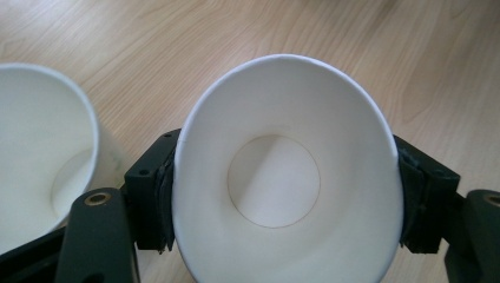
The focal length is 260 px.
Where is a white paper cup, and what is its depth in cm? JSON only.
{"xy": [283, 177], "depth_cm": 13.8}
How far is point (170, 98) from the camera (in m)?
0.188
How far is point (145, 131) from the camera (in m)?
0.179
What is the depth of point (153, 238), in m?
0.072
